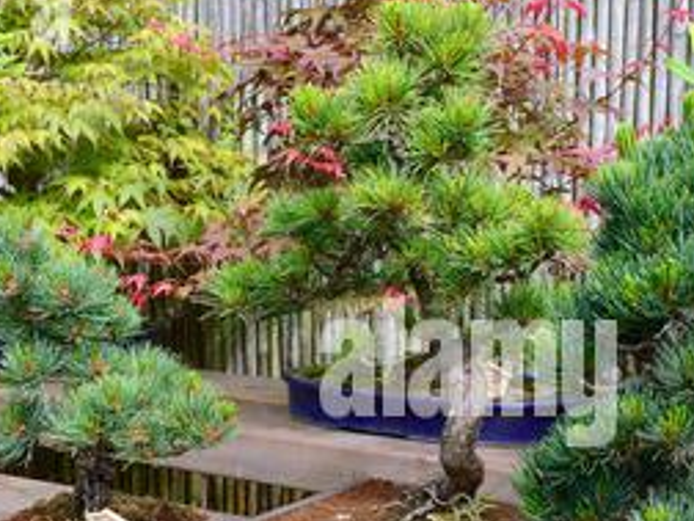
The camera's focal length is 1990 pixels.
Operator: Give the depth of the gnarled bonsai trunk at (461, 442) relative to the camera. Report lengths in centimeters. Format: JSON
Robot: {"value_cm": 209}
